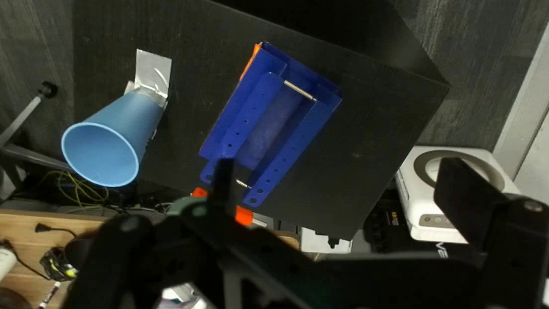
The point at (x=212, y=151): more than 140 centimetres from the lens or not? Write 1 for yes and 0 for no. 0
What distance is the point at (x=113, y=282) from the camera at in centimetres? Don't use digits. Eight centimetres.
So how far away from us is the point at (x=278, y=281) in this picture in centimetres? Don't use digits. Eight centimetres.
